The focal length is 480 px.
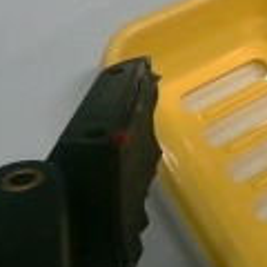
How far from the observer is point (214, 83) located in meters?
0.202

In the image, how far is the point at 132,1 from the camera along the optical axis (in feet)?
0.773

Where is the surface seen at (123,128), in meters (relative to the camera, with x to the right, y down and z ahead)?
(-0.001, -0.001, 0.082)

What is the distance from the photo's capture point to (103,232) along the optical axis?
0.267 feet

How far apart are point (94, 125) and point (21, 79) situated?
0.481 feet

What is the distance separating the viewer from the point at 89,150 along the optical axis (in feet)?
0.255

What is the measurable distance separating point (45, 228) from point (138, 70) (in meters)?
0.044

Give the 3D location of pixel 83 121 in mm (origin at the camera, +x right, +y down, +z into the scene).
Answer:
(-8, -2, 84)

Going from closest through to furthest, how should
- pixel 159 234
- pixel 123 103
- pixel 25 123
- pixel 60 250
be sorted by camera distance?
pixel 60 250
pixel 123 103
pixel 159 234
pixel 25 123

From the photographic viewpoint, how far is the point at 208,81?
202 mm

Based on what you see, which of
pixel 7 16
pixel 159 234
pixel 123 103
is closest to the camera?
pixel 123 103

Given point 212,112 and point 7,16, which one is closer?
point 212,112

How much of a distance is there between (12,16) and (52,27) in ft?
0.069

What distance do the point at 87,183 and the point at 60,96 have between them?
0.139 m

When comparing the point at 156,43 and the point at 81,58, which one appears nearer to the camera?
the point at 156,43

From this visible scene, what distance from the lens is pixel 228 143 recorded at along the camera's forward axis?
19.0 centimetres

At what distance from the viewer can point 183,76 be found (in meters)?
0.202

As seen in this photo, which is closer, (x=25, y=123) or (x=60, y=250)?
(x=60, y=250)

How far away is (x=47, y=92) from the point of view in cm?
21.6

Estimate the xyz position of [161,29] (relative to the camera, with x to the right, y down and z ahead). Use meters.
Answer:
(0.011, -0.041, 0.188)

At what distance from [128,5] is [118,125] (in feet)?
0.541

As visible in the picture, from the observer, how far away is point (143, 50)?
189mm

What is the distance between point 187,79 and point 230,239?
7.8cm
